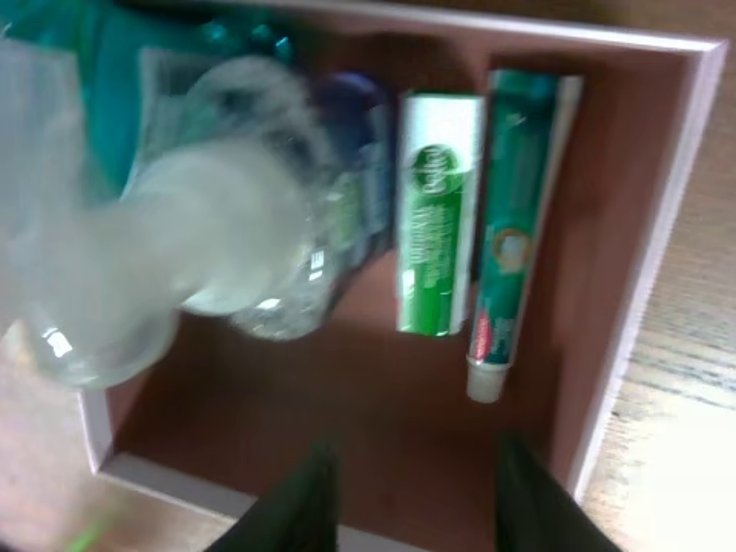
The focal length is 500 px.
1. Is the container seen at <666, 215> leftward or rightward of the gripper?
right
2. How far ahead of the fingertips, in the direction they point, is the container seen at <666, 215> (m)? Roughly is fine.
0.05 m
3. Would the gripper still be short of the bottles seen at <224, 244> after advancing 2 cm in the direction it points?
yep
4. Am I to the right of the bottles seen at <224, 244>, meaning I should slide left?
yep
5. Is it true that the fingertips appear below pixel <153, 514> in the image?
nope
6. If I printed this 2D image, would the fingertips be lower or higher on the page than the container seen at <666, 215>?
lower
